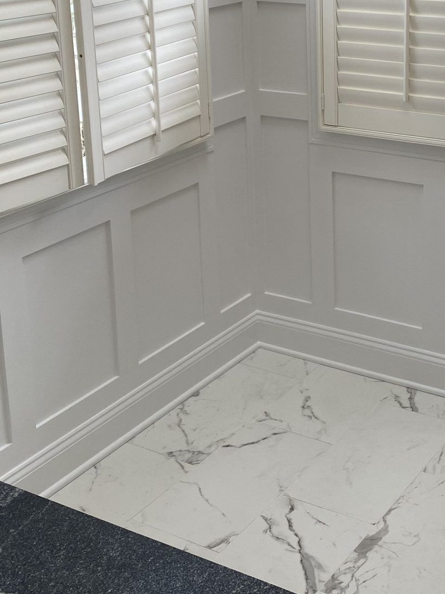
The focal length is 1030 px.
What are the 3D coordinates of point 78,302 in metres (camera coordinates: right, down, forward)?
(-0.40, 0.01, 2.97)

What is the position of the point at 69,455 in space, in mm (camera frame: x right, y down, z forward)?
(-426, 439, 3056)

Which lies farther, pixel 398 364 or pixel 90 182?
pixel 398 364

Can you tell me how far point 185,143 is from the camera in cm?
312

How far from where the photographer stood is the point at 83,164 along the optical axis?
9.06ft

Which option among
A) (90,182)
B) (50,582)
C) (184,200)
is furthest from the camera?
(184,200)

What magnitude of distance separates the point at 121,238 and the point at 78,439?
22.9 inches

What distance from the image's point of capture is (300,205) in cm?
352

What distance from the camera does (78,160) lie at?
2737 millimetres

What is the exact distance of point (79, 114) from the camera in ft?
8.85

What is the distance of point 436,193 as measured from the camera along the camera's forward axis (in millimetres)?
3179

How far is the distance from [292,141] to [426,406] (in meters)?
0.98

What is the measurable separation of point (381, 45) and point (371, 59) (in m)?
0.06

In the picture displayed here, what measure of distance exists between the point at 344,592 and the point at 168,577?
962mm

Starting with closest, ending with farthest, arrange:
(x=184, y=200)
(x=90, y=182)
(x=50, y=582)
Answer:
1. (x=50, y=582)
2. (x=90, y=182)
3. (x=184, y=200)

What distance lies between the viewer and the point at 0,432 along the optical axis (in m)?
2.83

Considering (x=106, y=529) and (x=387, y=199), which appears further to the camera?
(x=387, y=199)

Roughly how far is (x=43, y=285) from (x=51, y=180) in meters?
0.31

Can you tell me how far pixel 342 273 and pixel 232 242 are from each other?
1.29 feet

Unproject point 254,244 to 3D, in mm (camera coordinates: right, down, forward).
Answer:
(113, -187, 3652)

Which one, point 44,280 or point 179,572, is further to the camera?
point 44,280

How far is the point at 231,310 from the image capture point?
11.8 feet

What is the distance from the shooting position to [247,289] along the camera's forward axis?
368 centimetres
